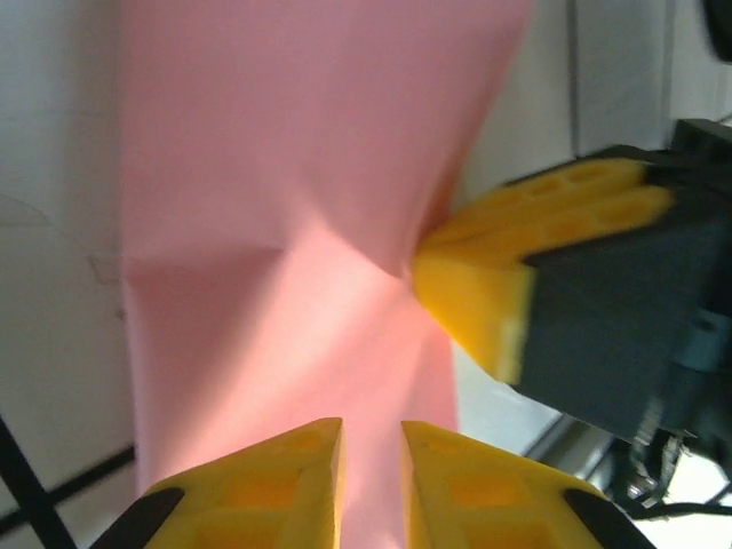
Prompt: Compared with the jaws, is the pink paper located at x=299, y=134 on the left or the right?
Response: left

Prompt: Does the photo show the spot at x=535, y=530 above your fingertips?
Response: no

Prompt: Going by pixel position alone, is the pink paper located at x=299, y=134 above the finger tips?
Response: yes

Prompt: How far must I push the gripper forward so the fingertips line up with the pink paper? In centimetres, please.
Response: 3.8 centimetres

